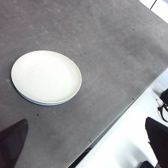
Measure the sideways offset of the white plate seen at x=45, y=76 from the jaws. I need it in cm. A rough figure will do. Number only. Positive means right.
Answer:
-13
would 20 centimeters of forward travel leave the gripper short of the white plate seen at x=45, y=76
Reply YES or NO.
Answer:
YES
